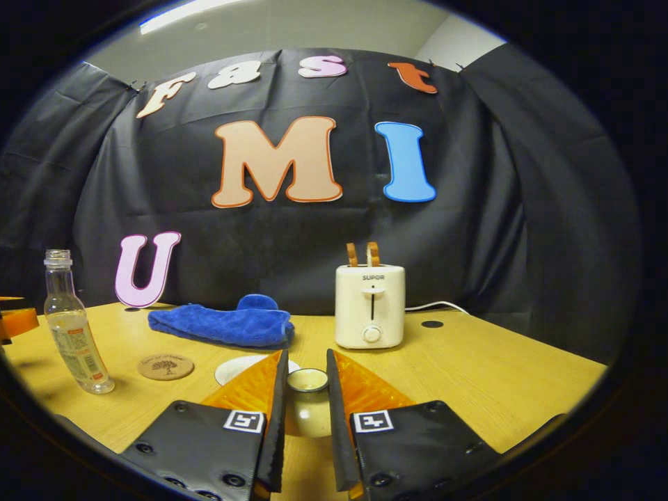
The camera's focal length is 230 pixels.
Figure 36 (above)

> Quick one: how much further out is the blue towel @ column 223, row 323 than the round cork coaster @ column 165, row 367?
182 millimeters
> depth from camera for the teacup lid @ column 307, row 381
110 millimeters
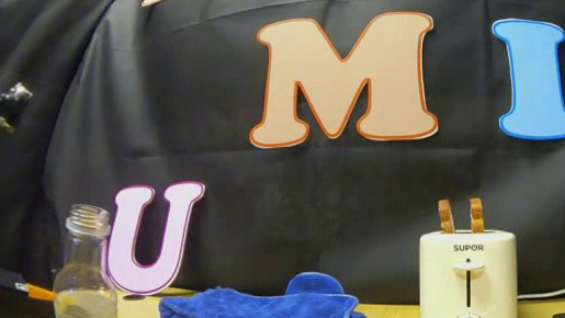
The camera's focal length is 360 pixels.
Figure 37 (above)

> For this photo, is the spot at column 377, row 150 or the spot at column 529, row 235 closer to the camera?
the spot at column 529, row 235
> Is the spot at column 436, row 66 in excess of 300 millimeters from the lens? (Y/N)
Y
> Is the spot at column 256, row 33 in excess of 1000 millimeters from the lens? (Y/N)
N
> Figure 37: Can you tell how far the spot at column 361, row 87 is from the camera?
700 millimeters
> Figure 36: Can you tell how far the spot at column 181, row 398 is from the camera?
160 millimeters
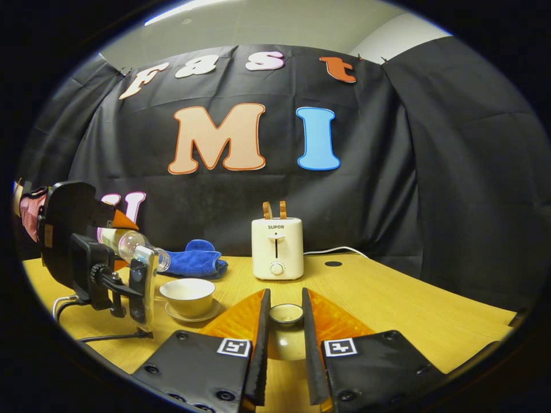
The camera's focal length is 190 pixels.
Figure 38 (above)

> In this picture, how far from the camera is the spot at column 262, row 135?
665 millimeters
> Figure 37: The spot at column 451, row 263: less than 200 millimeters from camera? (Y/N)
N
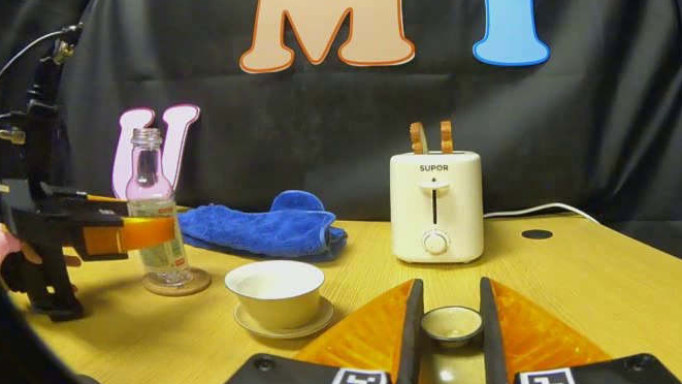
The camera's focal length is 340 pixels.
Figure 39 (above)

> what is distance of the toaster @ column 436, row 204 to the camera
417 millimeters
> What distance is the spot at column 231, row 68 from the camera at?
707 millimeters
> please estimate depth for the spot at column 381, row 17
597 millimeters
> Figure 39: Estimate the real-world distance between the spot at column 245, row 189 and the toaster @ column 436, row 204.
514 millimeters
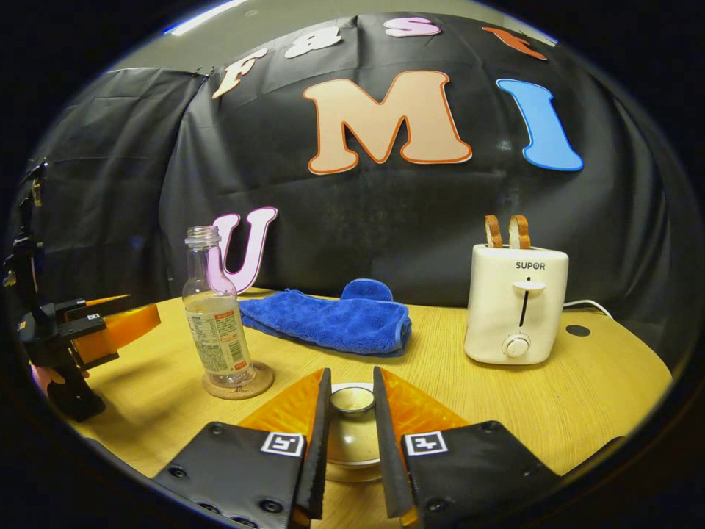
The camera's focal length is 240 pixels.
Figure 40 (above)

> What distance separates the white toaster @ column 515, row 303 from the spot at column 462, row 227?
289 millimeters
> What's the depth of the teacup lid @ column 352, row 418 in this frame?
102 millimeters
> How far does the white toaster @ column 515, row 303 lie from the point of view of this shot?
227 millimeters
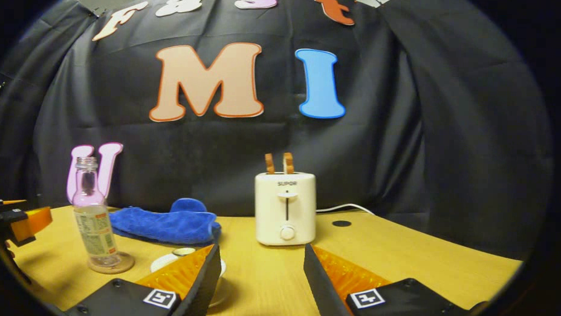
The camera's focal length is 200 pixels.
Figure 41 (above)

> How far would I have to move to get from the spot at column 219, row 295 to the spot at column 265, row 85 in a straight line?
648 millimeters
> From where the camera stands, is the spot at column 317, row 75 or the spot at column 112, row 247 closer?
the spot at column 112, row 247
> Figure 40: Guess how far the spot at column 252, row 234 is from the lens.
668 millimeters
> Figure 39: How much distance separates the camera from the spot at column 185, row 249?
531 millimeters
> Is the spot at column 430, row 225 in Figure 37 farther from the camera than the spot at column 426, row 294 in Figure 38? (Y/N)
Y
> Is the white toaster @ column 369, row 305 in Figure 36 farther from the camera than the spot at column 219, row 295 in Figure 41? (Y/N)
Y
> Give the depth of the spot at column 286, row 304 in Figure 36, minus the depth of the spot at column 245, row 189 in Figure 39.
-139 millimeters
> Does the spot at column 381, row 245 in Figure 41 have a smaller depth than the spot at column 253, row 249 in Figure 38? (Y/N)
Y
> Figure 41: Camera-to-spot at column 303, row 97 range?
635 millimeters
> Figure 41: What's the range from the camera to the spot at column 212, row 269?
105 millimeters
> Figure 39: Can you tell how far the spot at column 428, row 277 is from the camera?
407 millimeters
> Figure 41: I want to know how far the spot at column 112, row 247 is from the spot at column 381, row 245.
502 millimeters
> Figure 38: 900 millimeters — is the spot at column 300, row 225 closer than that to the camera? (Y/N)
Y
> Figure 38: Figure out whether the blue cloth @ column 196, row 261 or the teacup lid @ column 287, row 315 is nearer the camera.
the teacup lid
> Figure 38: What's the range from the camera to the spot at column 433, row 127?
472 millimeters
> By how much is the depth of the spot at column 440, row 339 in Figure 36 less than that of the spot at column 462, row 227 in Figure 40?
77 millimeters
